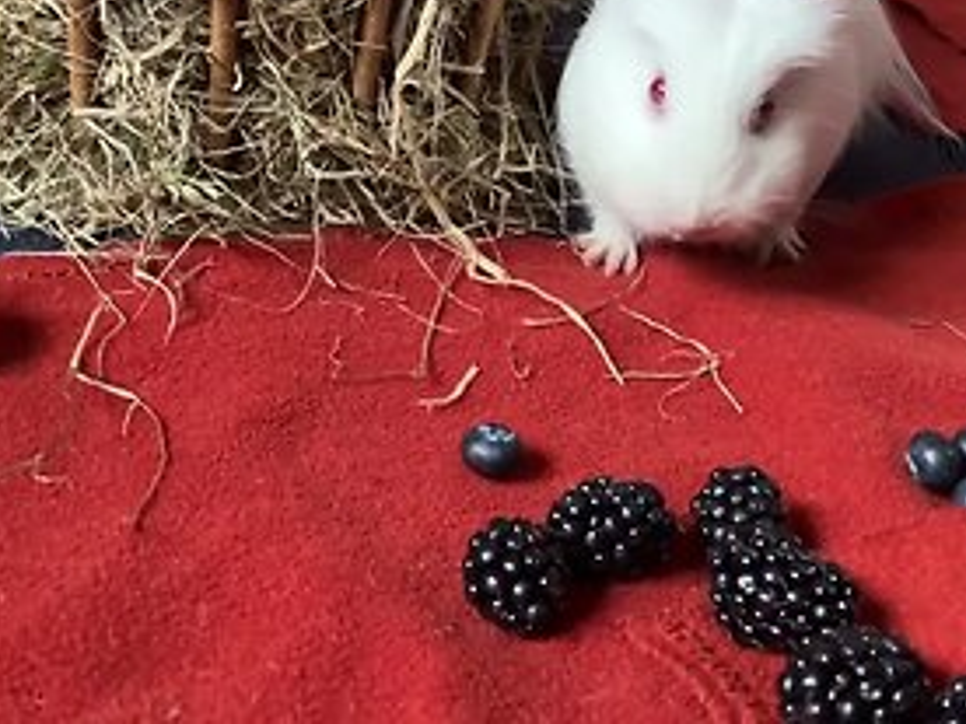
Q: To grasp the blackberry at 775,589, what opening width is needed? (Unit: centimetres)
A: 2.3 centimeters.
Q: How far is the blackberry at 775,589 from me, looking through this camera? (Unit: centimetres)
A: 58.3 centimeters.
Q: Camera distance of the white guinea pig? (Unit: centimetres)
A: 68.2 centimeters.
